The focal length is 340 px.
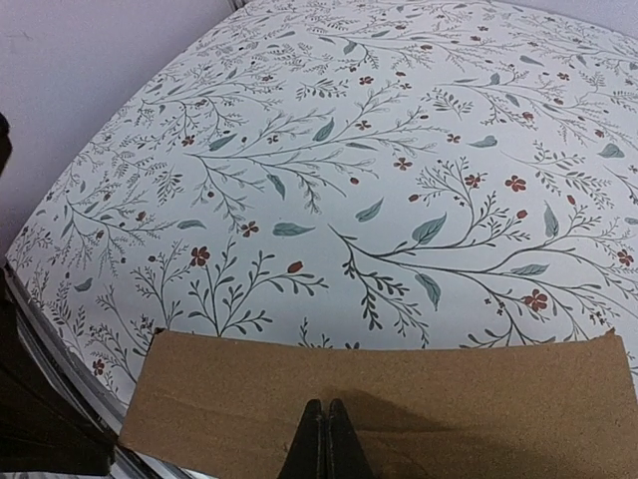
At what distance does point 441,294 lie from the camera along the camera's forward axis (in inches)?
7.97

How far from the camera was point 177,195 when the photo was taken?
30.8 centimetres

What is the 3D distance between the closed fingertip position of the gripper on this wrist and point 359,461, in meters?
0.033

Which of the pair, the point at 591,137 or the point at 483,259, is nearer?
the point at 483,259

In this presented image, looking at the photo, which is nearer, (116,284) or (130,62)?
(116,284)

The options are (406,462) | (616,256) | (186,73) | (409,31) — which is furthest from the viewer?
(186,73)

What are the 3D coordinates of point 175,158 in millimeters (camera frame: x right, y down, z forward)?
(-158, -86, 342)

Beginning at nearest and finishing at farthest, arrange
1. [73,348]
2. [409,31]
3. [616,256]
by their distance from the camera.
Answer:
[616,256]
[73,348]
[409,31]

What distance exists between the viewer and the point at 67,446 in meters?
0.081

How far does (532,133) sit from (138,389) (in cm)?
33.6

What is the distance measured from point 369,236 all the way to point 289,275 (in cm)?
6.2

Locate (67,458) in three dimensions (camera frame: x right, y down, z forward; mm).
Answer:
(-93, 81, 82)

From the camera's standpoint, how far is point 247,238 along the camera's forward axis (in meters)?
0.259

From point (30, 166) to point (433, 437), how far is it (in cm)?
59.1

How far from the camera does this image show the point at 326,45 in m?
0.411

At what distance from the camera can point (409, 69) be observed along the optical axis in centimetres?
34.0

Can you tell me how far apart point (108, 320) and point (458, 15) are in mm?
579

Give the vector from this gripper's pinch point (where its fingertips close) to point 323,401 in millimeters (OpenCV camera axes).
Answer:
(0, -1, 5)

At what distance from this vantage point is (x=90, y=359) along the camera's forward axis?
0.751ft

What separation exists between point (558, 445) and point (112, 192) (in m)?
0.429

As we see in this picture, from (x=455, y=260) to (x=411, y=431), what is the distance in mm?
146

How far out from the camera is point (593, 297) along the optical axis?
0.172 metres

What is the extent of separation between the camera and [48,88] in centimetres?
37.3

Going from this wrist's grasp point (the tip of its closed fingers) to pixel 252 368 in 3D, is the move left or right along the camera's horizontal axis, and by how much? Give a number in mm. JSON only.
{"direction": "left", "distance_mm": 24}

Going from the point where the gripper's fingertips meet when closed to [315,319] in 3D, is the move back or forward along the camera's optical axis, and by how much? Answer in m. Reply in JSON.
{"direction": "forward", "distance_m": 0.119}

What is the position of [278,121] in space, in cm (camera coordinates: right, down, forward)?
(-4.3, -11.9, 33.3)

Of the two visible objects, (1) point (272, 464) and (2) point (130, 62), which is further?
(2) point (130, 62)
